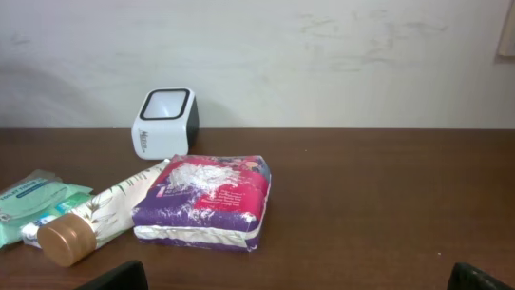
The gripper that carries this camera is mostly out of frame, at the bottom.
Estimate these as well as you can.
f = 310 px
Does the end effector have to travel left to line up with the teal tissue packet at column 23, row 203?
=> yes
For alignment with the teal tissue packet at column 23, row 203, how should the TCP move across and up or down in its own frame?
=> 30.6 cm left, 11.0 cm down
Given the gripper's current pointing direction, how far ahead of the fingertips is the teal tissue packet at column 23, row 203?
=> 21.8 cm
